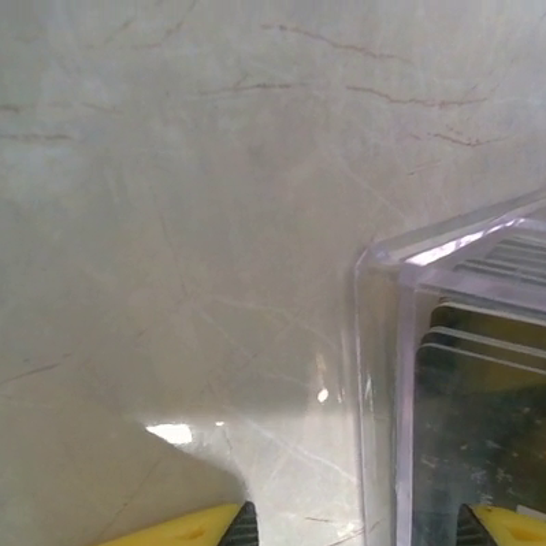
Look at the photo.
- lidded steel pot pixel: Not in the image
- black card (x, y): (x=527, y=424)
